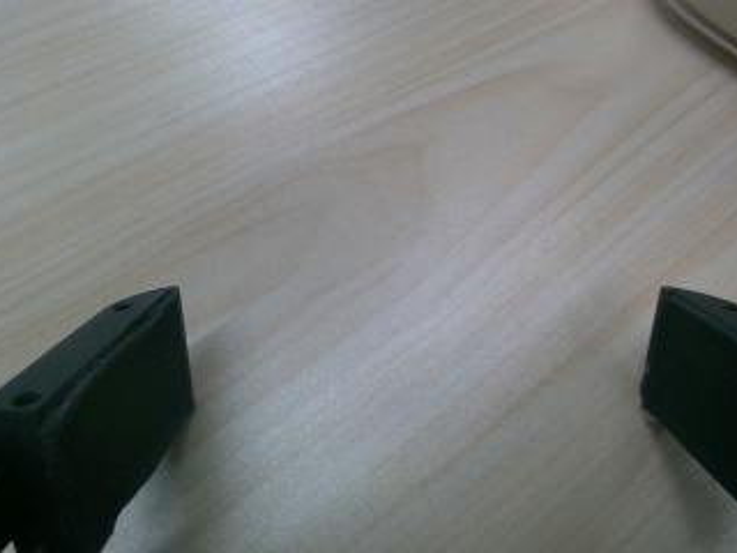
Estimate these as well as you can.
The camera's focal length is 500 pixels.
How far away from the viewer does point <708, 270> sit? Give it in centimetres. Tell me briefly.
Maybe 14.0 cm.

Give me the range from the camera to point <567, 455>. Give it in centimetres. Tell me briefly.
I'd say 11.7 cm.

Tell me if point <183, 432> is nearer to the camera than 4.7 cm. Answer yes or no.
No.

